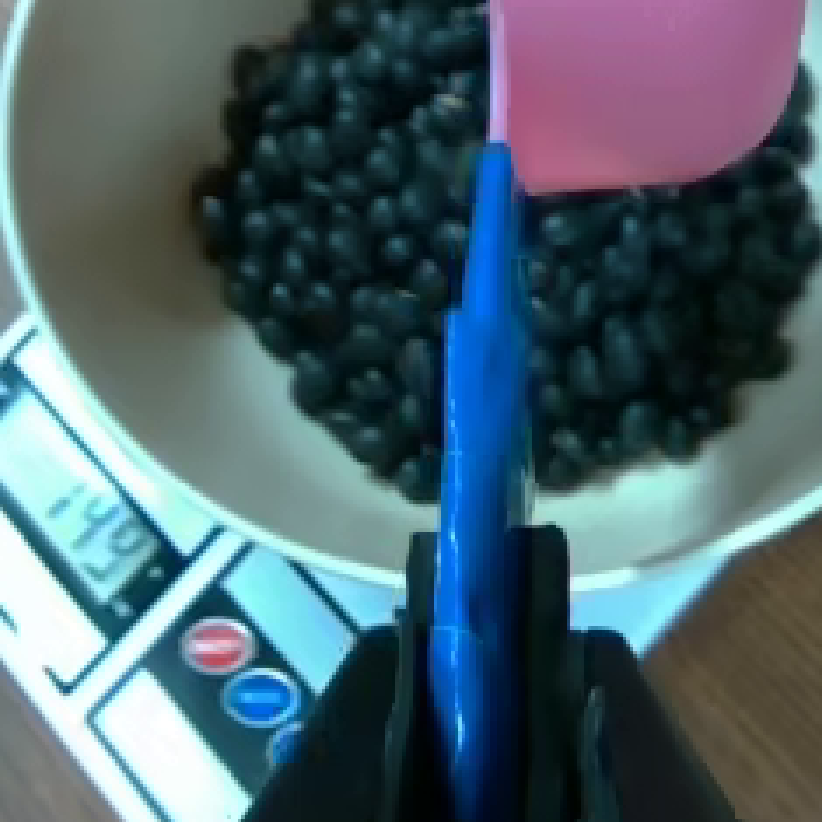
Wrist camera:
### distance camera the display at x=78, y=512
[millimetres]
about 249 mm

### distance camera the scale
[millimetres]
about 236 mm

### the display at x=78, y=512, width
[millimetres]
about 20 mm

### Now find how far the display at x=78, y=512 is from the scale at x=173, y=638. [millimetres]
about 36 mm

